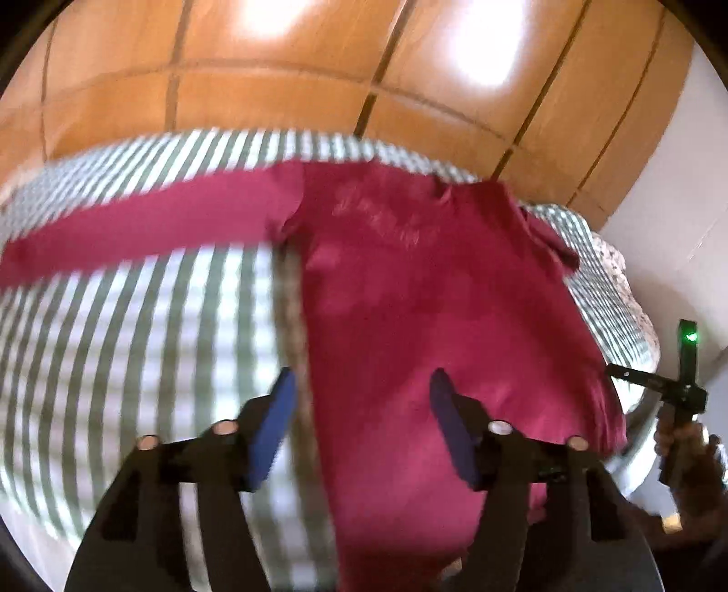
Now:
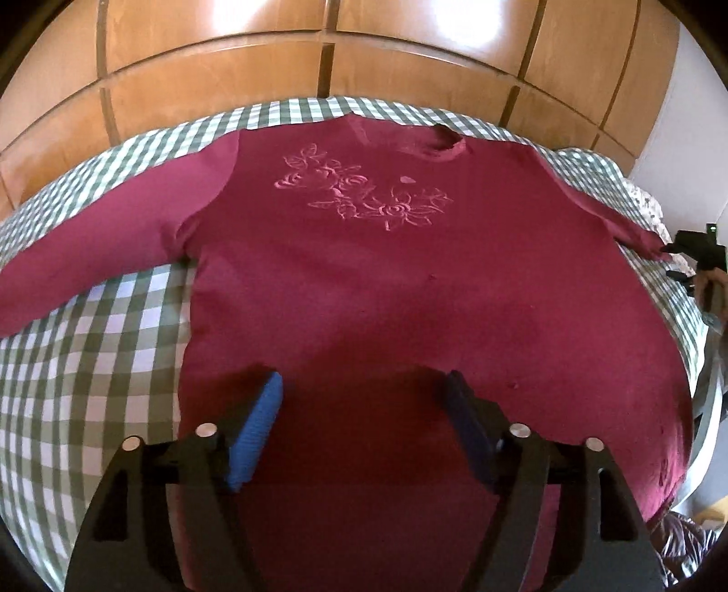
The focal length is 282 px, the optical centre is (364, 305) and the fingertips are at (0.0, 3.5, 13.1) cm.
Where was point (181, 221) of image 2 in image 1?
[283, 221]
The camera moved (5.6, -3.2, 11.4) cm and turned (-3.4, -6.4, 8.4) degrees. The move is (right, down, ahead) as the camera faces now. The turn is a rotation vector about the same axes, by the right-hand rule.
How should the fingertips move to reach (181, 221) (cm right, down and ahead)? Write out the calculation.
Match in image 1: (283, 221)
Lens distortion: too large to triangulate
Depth ≈ 14.9 cm
Right of the camera ≈ -11.8 cm
Down from the camera ≈ -5.4 cm
From the fingertips = (right, down, depth) - fingertips = (-11.8, -5.4, 14.9) - (0.0, 3.5, 13.1) = (-11.8, -8.9, 1.8) cm
Would closing now pinch that exact spot? no
